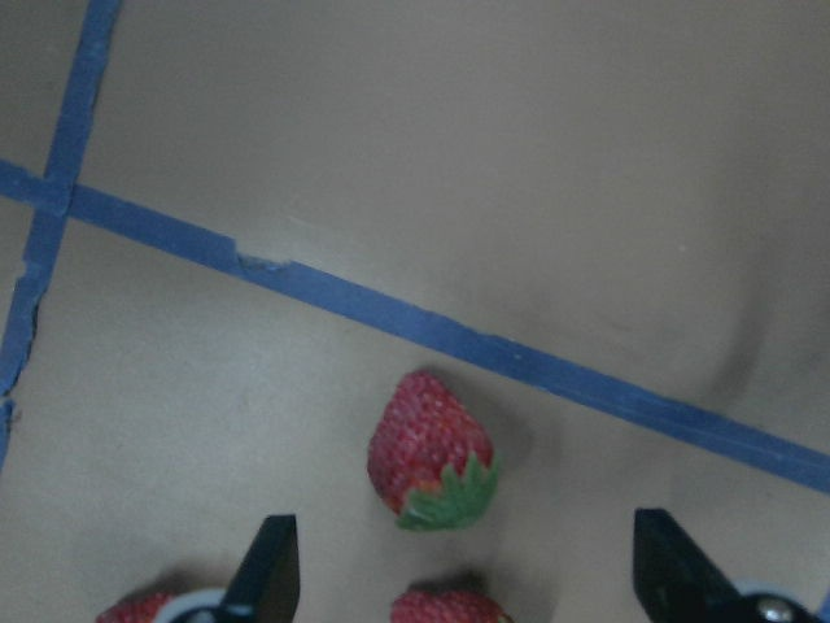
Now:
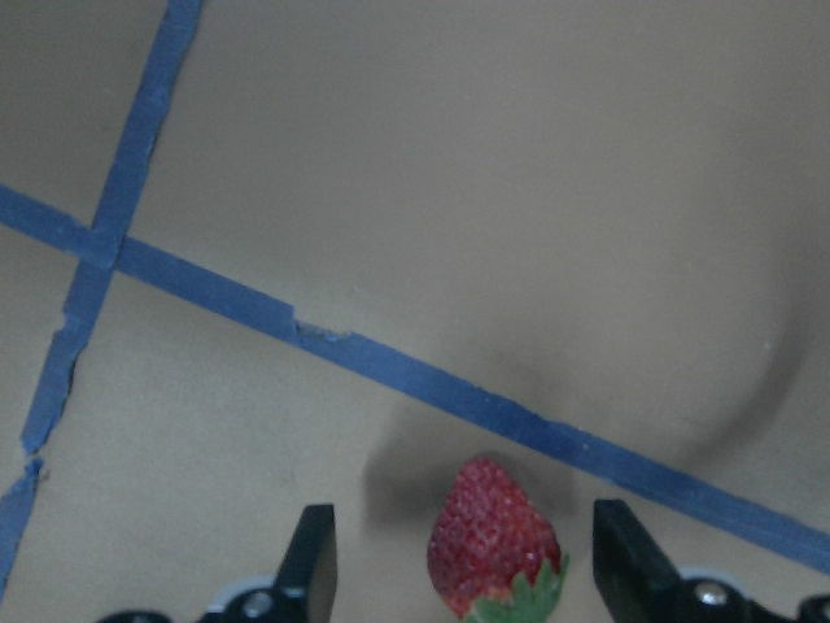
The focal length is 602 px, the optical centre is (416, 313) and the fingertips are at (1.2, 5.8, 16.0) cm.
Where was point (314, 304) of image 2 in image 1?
[254, 236]
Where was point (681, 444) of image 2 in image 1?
[609, 349]
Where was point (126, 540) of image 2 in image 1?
[94, 473]
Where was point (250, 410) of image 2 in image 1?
[201, 342]
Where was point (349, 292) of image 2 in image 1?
[287, 223]
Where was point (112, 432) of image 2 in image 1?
[75, 371]
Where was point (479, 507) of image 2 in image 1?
[411, 410]
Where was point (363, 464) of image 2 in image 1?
[310, 386]
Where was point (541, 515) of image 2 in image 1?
[472, 418]
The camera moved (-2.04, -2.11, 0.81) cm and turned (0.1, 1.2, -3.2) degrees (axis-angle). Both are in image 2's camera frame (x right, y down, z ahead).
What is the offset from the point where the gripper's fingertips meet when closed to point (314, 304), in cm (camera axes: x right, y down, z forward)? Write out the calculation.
Same point in image 1: (254, 236)
Lens distortion: small
Without the rotation = (254, 236) rotated by (-0.1, -1.2, 3.2) degrees = (245, 227)
Disparity in y = 227 - 304 = -77 px
Pixels from centre = 227 - 313 = -86 px
Depth = (focal length · move down - pixels from centre · move ahead) / disparity = (602 · (-2.11) - (-86) · 0.81) / (-77) = (-1270.22 - (-69.66)) / (-77) = -1200.56 / (-77) = 15.6 cm
Right of the camera = (x - centre x) · depth / focal length = (314 - 416) · 15.6 / 602 = -2.6 cm
Down from the camera = (y - centre y) · depth / focal length = (304 - 313) · 15.6 / 602 = -0.2 cm
From the fingertips = (right, down, depth) - fingertips = (-2.6, -0.2, 15.6) - (1.2, 5.8, 16.0) = (-3.8, -6.0, -0.4) cm
If I closed now, would that point be between the fingertips? no
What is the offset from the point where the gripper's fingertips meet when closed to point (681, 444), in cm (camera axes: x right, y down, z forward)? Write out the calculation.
Same point in image 1: (609, 349)
Lens distortion: small
Without the rotation = (609, 349) rotated by (-0.1, -1.2, 3.2) degrees = (593, 360)
Disparity in x = 593 - 681 = -88 px
Pixels from centre = 593 - 416 = 177 px
Depth = (focal length · move right - pixels from centre · move ahead) / disparity = (602 · (-2.04) - 177 · 0.81) / (-88) = (-1228.08 - 143.37) / (-88) = -1371.45 / (-88) = 15.6 cm
Right of the camera = (x - centre x) · depth / focal length = (681 - 416) · 15.6 / 602 = 6.9 cm
Down from the camera = (y - centre y) · depth / focal length = (444 - 313) · 15.6 / 602 = 3.4 cm
From the fingertips = (right, down, depth) - fingertips = (6.9, 3.4, 15.6) - (1.2, 5.8, 16.0) = (5.7, -2.4, -0.4) cm
If I closed now, would that point be between the fingertips? no
